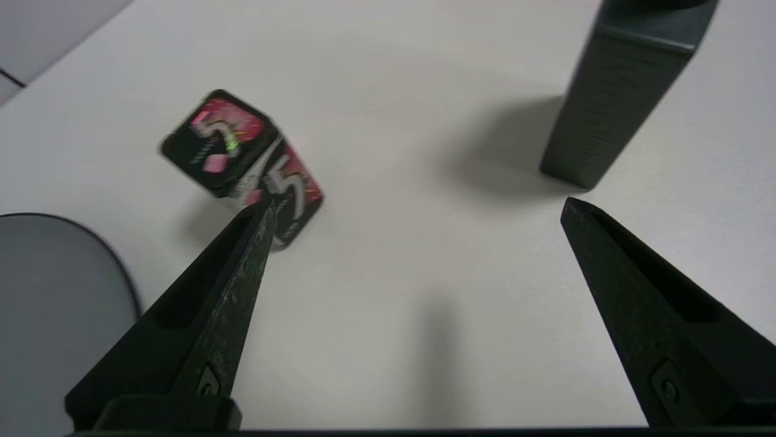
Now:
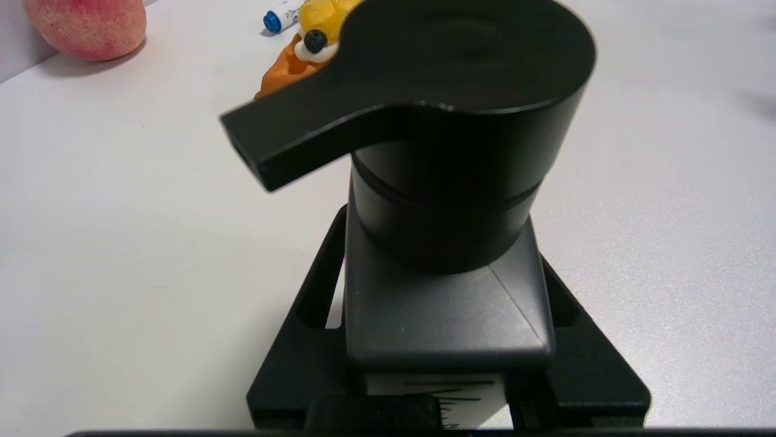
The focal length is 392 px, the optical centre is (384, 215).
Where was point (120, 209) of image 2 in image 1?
[335, 30]
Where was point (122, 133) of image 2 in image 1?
out of view
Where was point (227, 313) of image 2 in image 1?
[428, 100]
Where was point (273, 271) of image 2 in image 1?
[458, 75]
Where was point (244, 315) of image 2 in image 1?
[440, 102]
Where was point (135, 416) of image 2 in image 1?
[376, 154]
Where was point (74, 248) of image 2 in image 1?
[309, 55]
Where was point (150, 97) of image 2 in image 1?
out of view
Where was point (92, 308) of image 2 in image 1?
[332, 93]
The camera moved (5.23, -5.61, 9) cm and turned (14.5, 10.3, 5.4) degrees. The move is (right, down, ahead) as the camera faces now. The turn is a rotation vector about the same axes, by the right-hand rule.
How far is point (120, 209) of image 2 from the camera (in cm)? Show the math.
Same point in image 1: (335, 30)
Lens distortion: small
With the camera's turn undone = (335, 30) rotated by (-14.5, -10.3, -5.4) degrees = (255, 144)
Parallax in x = 255 - 120 = 135 px
Pixels from centre = 255 - 384 = -129 px
Depth = (focal length · move right - pixels from centre · move ahead) / parallax = (392 · 5.23 - (-129) · 9) / 135 = (2050.16 - (-1161)) / 135 = 3211.16 / 135 = 23.8 cm
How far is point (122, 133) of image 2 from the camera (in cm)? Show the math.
Same point in image 1: out of view, so can't triangulate
Depth ≈ 27.5 cm
